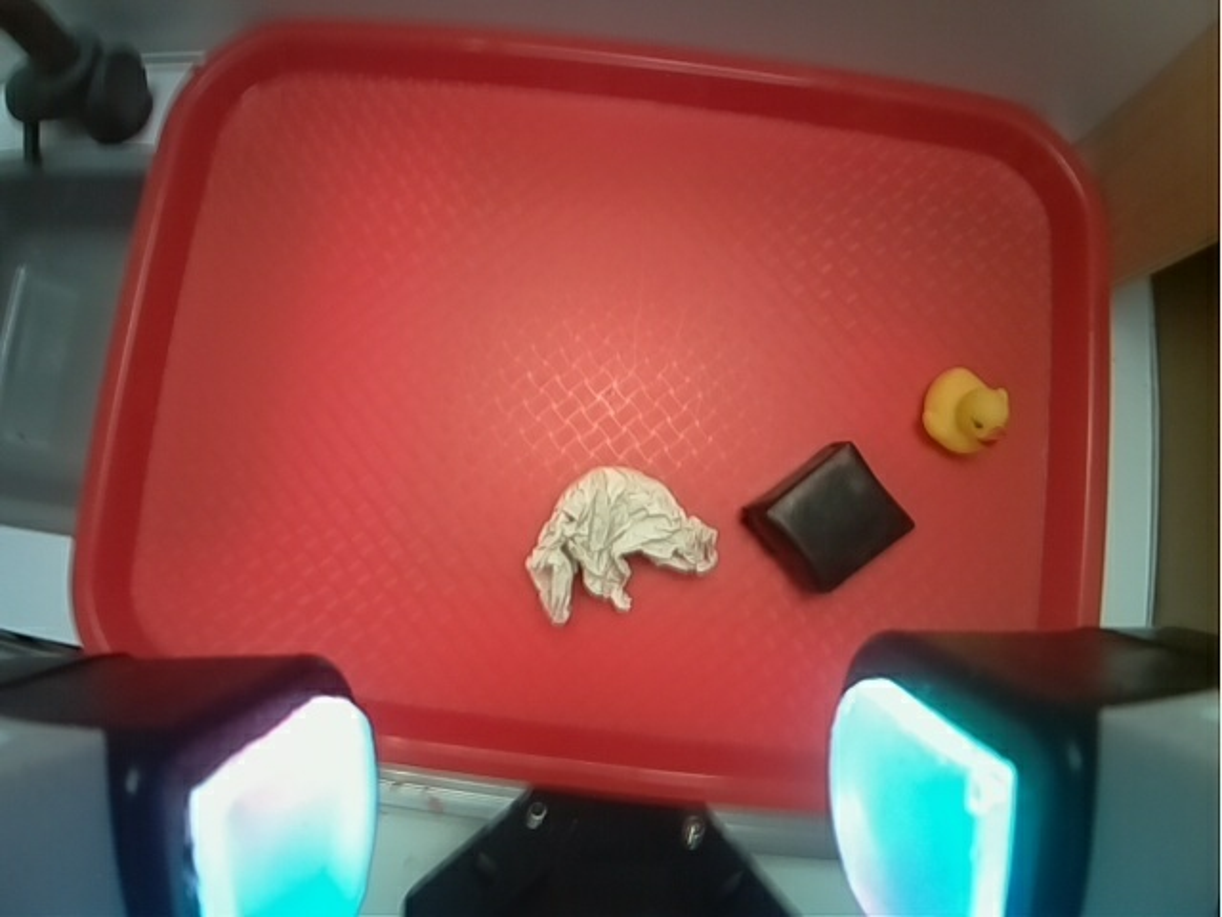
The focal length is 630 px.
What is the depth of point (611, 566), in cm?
27.9
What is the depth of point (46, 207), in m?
0.35
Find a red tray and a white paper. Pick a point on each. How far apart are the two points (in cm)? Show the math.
Red tray: pixel (573, 230), depth ≈ 30.4 cm
White paper: pixel (615, 539), depth ≈ 27.7 cm
Offset in the image plane ≈ 14.8 cm
Depth offset = 30.4 - 27.7 = 2.7 cm
Total distance = √(offset in the image plane² + depth offset²) = √(14.8² + 2.7²) = 15.0 cm
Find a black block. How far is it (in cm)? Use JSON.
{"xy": [827, 514], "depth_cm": 26.3}
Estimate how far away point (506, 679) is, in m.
0.28
